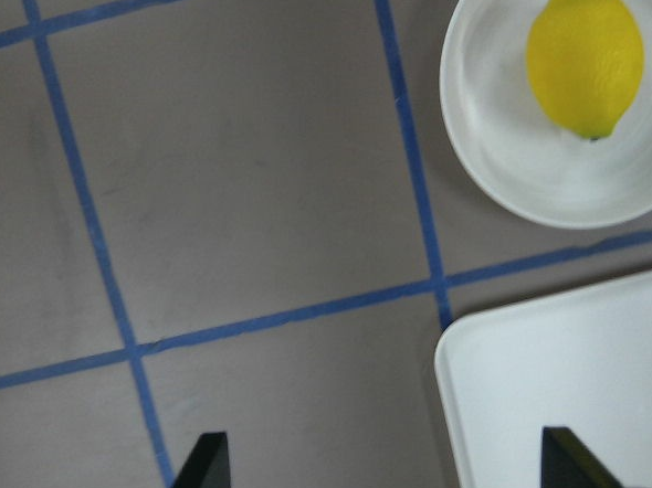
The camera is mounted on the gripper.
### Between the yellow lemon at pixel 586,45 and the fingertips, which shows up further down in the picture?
The fingertips

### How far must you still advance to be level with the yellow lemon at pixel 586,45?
158 millimetres

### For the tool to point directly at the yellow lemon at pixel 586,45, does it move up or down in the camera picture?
Up

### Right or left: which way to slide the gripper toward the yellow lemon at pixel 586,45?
Right

